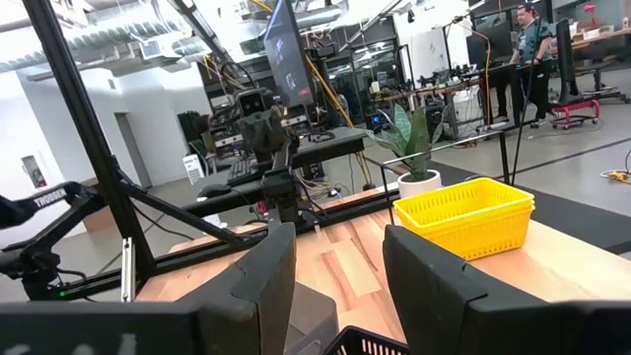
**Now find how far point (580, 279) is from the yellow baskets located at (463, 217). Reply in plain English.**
approx 0.4 feet

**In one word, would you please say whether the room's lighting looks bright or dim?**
Bright

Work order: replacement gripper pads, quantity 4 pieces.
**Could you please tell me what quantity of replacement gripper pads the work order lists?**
The work order lists 4 pieces.

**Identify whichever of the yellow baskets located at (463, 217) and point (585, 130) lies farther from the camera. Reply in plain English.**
Probably point (585, 130).

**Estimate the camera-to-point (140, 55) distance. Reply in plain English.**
Looks like 14.6 feet.

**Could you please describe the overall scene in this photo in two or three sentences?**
The photo shows an open indoor workspace with a wooden tabletop in front, holding a yellow basket and a potted plant, with dark gripper fingers at the bottom edge. Black robot arms, metal framing and a monitor stand around the table. A person is standing in the background near desks and equipment.

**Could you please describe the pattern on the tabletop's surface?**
It has a wood grain pattern made of strips in lighter and darker shades.

